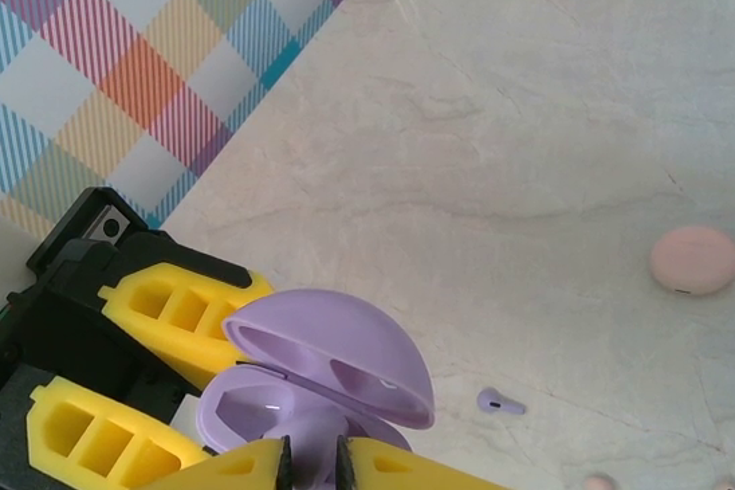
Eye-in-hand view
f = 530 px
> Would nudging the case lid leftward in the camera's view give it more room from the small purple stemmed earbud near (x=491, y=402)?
yes
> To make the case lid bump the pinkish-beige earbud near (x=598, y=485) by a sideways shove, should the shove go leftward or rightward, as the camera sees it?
rightward
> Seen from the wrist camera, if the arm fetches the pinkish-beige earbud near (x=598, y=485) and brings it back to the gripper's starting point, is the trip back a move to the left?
yes
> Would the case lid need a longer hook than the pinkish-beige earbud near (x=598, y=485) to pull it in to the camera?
no
